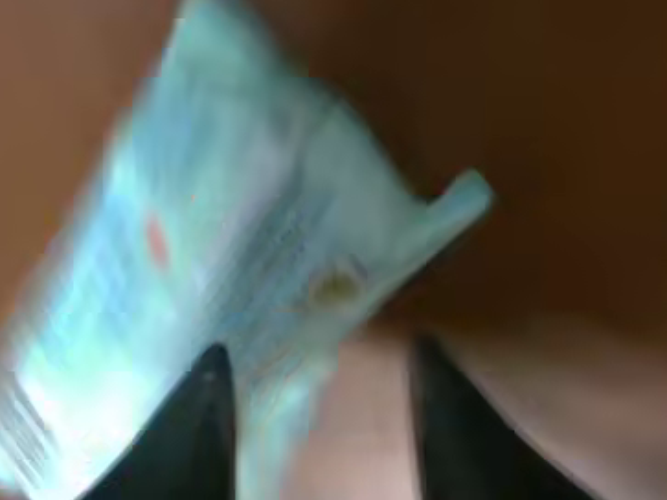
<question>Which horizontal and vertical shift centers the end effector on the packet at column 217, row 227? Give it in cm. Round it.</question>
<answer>Left 2 cm and up 0 cm</answer>
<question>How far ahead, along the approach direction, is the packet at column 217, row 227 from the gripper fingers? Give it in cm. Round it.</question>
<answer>5 cm</answer>
